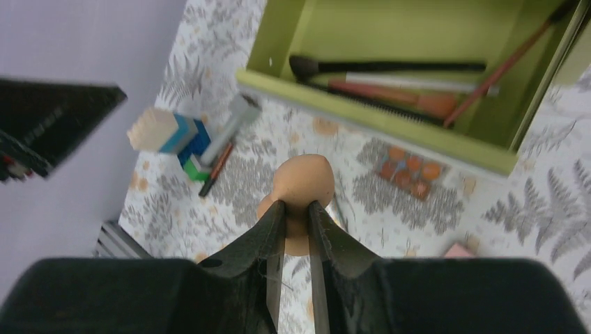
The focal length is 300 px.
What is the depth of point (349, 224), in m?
0.363
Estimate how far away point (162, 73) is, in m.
0.585
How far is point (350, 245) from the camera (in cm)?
8.8
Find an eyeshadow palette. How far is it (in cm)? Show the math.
Location: (413, 172)
Endpoints: (383, 156), (435, 184)
Size in pixels = sqrt((435 - 383)**2 + (184 - 156)**2) = 59 px
True size ~ 6.2 cm
Depth = focal length * true size / size in pixels = 300 * 6.2 / 59 = 31.5 cm
